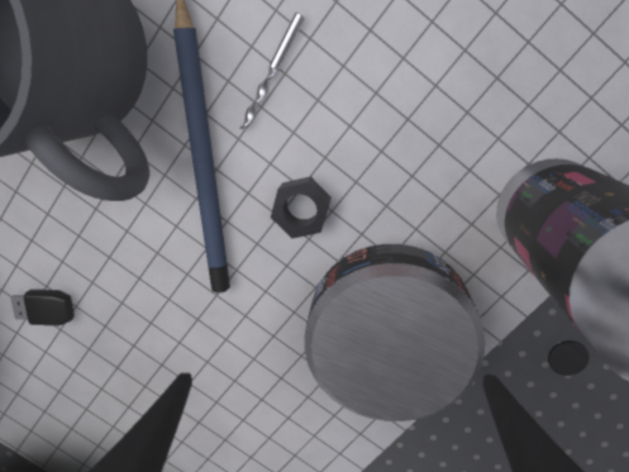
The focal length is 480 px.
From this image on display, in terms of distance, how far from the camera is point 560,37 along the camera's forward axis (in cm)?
20.1

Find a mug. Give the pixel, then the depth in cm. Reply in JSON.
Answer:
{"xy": [60, 51], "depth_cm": 16.1}

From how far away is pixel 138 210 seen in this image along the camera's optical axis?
0.821 ft

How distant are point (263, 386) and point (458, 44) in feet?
0.68

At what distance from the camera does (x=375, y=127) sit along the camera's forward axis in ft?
0.73

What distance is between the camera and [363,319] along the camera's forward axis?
218 millimetres

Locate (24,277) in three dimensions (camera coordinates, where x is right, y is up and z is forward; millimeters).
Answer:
(-161, -23, 271)

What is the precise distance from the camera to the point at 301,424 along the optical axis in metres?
0.28

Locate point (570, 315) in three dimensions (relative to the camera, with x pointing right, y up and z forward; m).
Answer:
(0.083, -0.026, 0.151)

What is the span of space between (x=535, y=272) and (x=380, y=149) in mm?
90

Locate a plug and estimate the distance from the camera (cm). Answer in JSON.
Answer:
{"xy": [43, 308], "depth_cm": 26.6}

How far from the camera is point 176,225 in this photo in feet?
0.82

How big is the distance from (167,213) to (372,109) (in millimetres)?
117

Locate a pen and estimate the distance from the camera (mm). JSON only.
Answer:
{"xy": [200, 144], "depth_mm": 225}

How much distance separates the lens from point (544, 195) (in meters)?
0.18

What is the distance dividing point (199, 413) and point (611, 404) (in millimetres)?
234

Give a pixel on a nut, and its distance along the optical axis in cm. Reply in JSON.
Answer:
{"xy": [294, 222], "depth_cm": 23.5}

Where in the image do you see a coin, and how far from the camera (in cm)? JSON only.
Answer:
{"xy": [568, 358], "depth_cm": 25.0}

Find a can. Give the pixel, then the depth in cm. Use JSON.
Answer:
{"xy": [394, 333], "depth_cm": 21.9}

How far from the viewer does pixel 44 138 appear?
0.17 m
